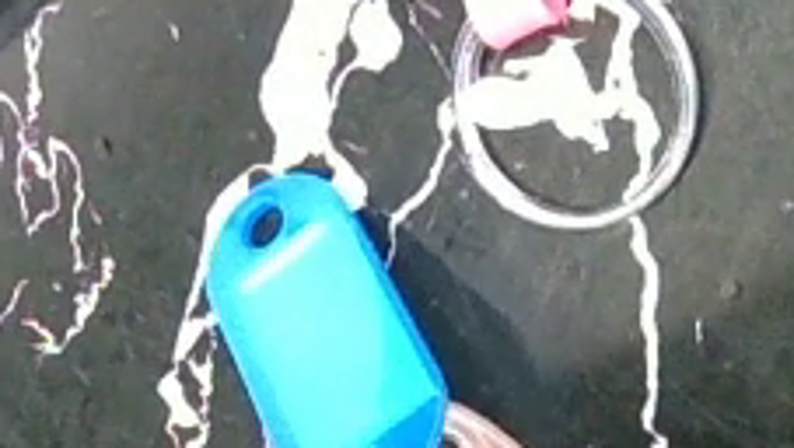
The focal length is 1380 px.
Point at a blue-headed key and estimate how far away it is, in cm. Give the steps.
Pixel: (330, 355)
Edges: (241, 377), (405, 306)
Size in the image = √((405 - 241)² + (377 - 306)²) = 179 px
Actual size ≈ 2.3 cm
Depth = focal length · actual size / size in the image = 1380 · 2.3 / 179 = 17.7 cm
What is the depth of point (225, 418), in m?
0.190
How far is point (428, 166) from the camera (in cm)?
16.8
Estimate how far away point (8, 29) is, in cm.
12.3
